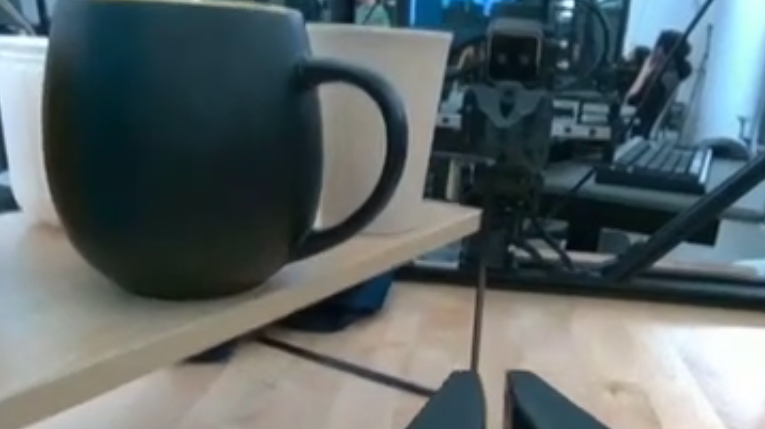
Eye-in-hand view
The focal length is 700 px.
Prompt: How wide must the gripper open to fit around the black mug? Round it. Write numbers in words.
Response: thirteen centimetres

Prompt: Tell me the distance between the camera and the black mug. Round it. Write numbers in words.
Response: twenty-two centimetres

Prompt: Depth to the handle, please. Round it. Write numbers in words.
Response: twenty-five centimetres

